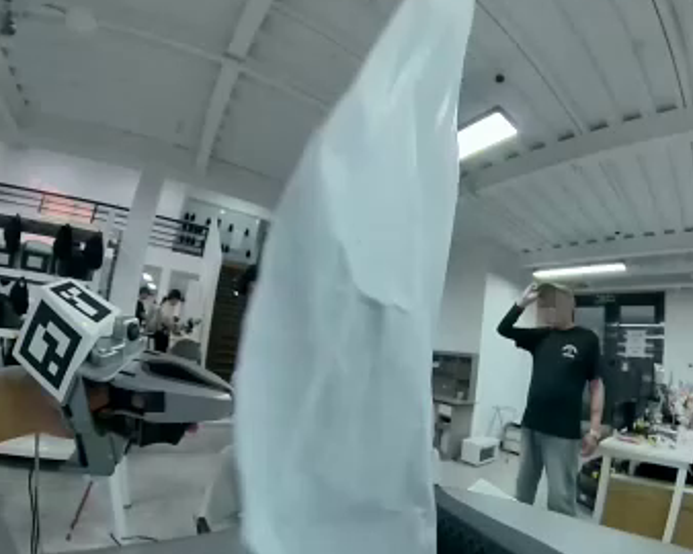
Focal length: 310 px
Determine whether point (493, 78) or point (302, 74) is closer to the camera. point (493, 78)
I need the actual distance from point (454, 456) to point (653, 115), not the on-screen one. Roughly is fine. 12 ft
So how far away from us is point (653, 115) in this picture? Roughly is fine. 4 ft
Between point (507, 132) and point (306, 87), which is at greater depth? point (306, 87)
Estimate the camera's range to point (454, 456). Roughly is fine. 10 ft
